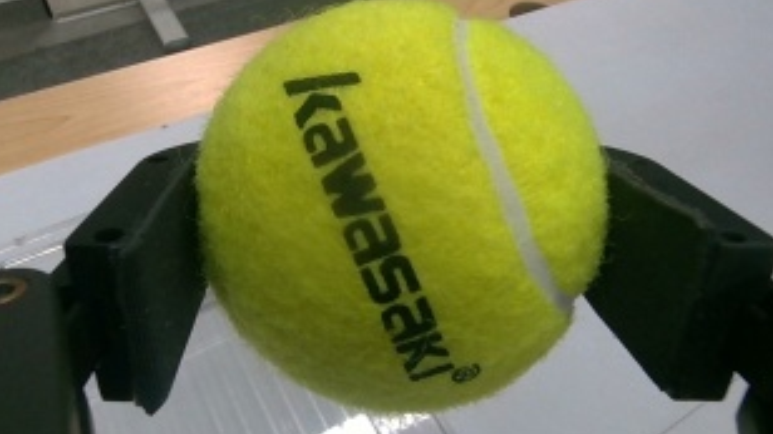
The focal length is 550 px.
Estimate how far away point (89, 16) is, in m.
1.720
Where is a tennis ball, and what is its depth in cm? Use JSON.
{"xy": [402, 159], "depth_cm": 7.5}
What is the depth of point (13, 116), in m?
0.388
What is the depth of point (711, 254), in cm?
7.6
